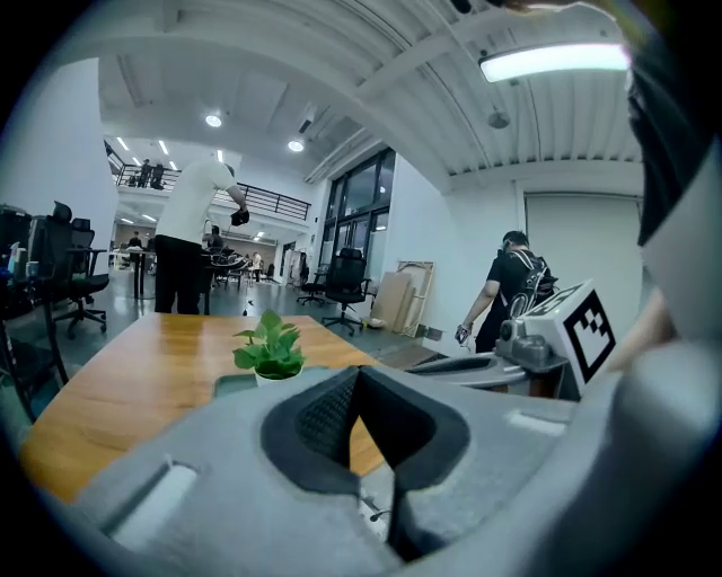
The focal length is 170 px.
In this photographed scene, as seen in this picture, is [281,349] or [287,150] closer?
[281,349]

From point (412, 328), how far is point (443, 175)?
2.412m

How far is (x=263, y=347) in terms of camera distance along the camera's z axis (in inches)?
12.79

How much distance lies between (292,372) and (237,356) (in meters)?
0.134

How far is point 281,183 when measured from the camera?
5783 millimetres

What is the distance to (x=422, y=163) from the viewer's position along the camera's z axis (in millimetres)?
1862

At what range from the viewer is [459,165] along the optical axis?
78.44 inches

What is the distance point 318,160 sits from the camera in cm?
554.4

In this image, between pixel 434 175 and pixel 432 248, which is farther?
pixel 432 248

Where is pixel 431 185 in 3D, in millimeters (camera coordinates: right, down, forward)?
(1270, -1790, 2670)

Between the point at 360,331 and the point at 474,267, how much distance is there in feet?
6.173

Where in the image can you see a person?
(199, 231)

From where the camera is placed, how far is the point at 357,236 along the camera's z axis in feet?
15.569

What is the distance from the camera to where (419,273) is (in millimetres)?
2733

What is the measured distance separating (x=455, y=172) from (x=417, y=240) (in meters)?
1.286

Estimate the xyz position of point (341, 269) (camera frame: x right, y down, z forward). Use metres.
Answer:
(-0.297, -0.230, 2.584)

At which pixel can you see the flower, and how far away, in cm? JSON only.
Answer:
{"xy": [271, 347], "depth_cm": 33.5}

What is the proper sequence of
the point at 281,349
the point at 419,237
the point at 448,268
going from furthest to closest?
the point at 419,237
the point at 448,268
the point at 281,349

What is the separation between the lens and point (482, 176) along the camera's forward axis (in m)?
1.923
